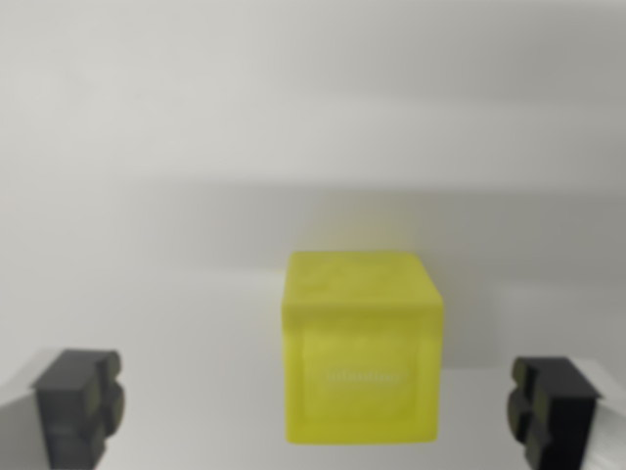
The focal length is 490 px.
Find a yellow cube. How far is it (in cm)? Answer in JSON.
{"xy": [364, 310], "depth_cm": 16.2}
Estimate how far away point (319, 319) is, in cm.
16.2
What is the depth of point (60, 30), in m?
0.187
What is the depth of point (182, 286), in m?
0.215
